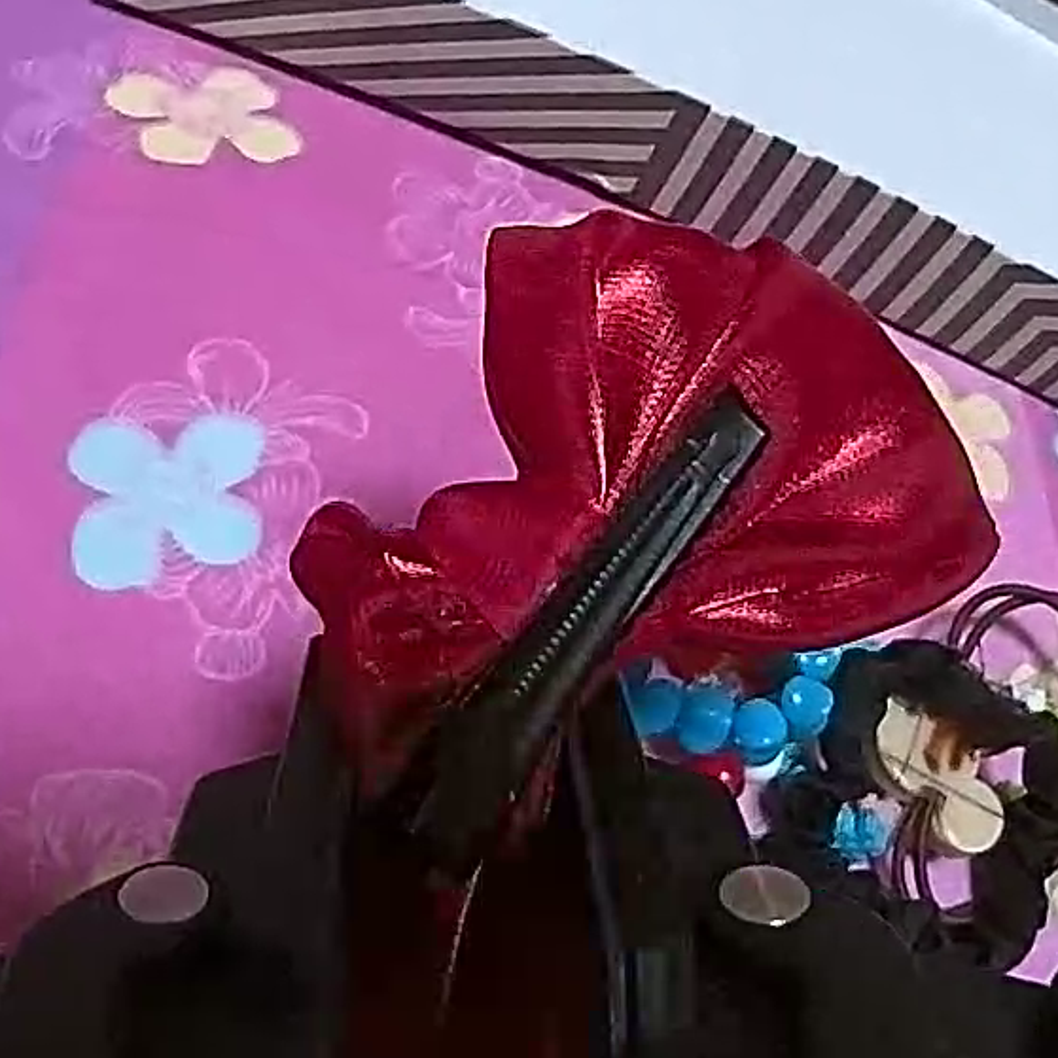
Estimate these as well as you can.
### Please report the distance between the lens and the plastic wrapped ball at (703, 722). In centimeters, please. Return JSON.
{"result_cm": 18.5}

